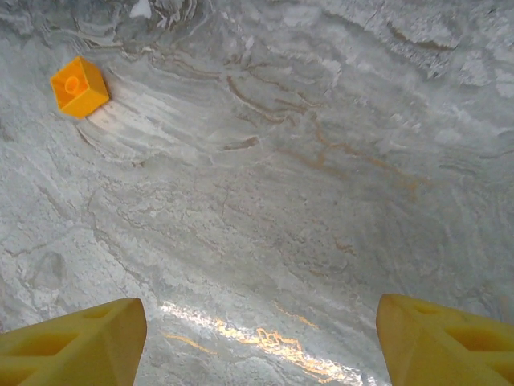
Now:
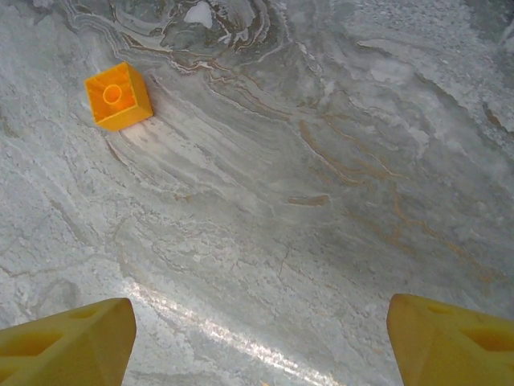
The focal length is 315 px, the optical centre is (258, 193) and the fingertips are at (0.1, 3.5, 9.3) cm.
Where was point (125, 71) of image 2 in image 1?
[79, 63]
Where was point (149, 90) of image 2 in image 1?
[106, 80]
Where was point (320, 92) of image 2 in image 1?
[242, 48]
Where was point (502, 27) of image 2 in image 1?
out of view
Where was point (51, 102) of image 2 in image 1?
[36, 107]
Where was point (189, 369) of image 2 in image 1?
[153, 315]
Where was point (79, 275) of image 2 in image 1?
[63, 246]
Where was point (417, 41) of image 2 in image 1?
out of view
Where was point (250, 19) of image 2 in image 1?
[181, 2]
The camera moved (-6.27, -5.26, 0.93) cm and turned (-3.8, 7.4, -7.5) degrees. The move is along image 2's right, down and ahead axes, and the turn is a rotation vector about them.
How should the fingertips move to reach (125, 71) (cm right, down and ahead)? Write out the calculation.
In image 1: (79, 63)
Lens distortion: small
Corrected for the turn = (79, 63) rotated by (3.8, -7.4, 7.5) degrees = (36, -3)
Disparity in x = 36 - 125 = -89 px
Pixels from centre = 36 - 258 = -222 px
Depth = (focal length * move right - pixels from centre * move ahead) / disparity = (315 * (-6.27) - (-222) * 0.93) / (-89) = (-1975.05 - (-206.46)) / (-89) = -1768.59 / (-89) = 19.9 cm
Right of the camera = (x - centre x) * depth / focal length = (125 - 258) * 19.9 / 315 = -8.4 cm
Down from the camera = (y - centre y) * depth / focal length = (71 - 193) * 19.9 / 315 = -7.7 cm
Offset = (right, down, depth) - fingertips = (-8.4, -7.7, 19.9) - (0.1, 3.5, 9.3) = (-8.5, -11.2, 10.6) cm
If I closed now, would that point be between the fingertips? no
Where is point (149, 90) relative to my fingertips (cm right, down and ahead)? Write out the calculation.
In image 1: (106, 80)
Lens distortion: small
Corrected for the turn = (106, 80) rotated by (3.8, -7.4, 7.5) degrees = (66, 22)
Disparity in x = 66 - 149 = -83 px
Pixels from centre = 66 - 258 = -192 px
Depth = (focal length * move right - pixels from centre * move ahead) / disparity = (315 * (-6.27) - (-192) * 0.93) / (-83) = (-1975.05 - (-178.56)) / (-83) = -1796.49 / (-83) = 21.6 cm
Right of the camera = (x - centre x) * depth / focal length = (149 - 258) * 21.6 / 315 = -7.5 cm
Down from the camera = (y - centre y) * depth / focal length = (90 - 193) * 21.6 / 315 = -7.1 cm
Offset = (right, down, depth) - fingertips = (-7.5, -7.1, 21.6) - (0.1, 3.5, 9.3) = (-7.6, -10.6, 12.3) cm
If I closed now, would that point be between the fingertips? no
